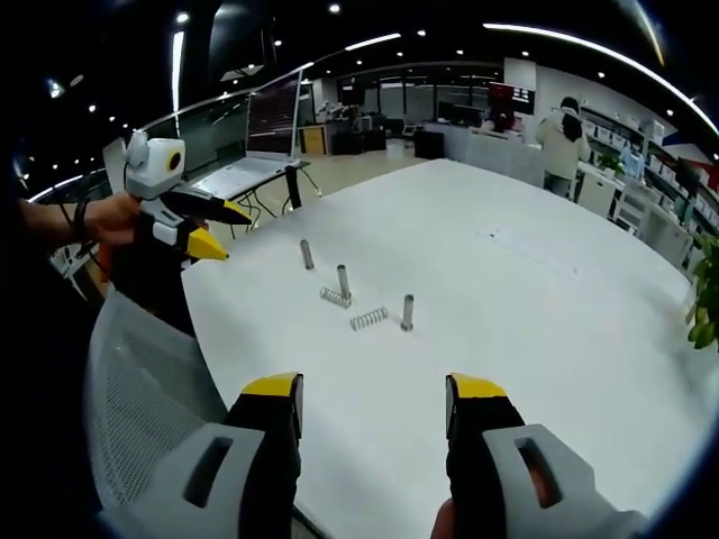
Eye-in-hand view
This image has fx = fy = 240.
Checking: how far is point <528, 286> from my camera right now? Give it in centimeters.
That's 35.5 cm.
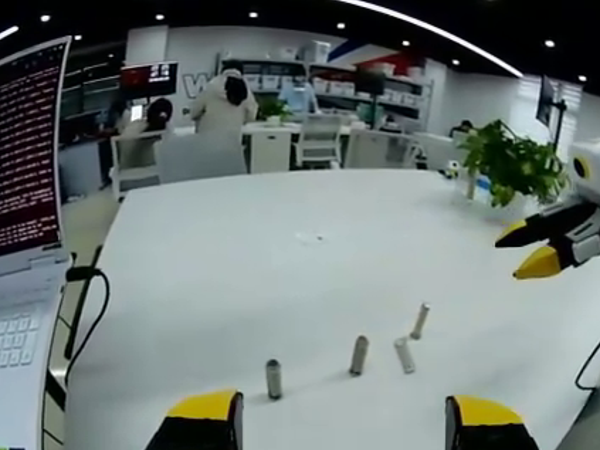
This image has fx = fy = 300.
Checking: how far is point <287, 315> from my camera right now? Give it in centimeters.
That's 42.0 cm.
